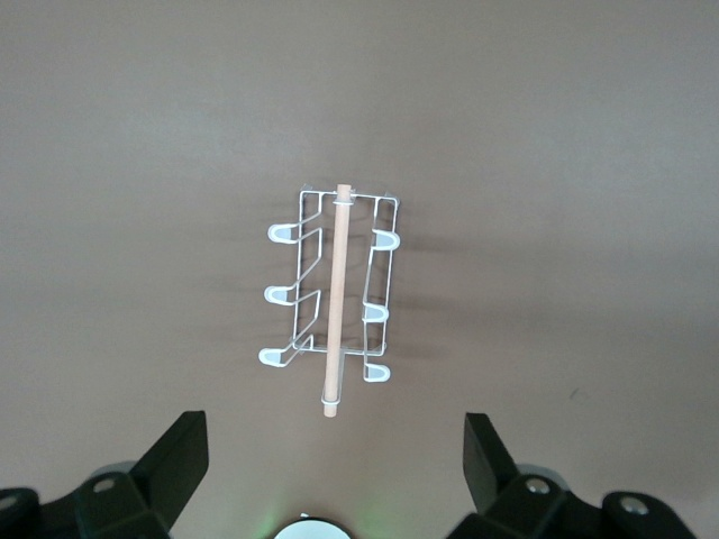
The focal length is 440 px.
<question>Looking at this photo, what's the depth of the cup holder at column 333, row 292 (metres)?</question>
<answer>0.446 m.</answer>
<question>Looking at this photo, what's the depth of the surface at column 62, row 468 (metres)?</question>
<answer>0.688 m.</answer>
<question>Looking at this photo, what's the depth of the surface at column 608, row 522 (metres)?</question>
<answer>0.096 m.</answer>
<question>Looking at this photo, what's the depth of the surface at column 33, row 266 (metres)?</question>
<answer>0.621 m.</answer>
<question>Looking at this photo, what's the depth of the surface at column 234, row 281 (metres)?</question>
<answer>0.624 m.</answer>
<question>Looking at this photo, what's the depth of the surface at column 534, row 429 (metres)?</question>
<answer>0.668 m.</answer>
